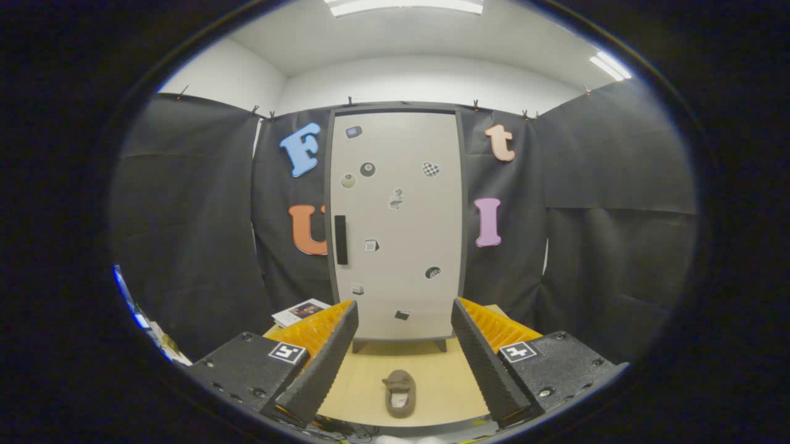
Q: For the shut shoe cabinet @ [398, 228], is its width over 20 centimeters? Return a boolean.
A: True
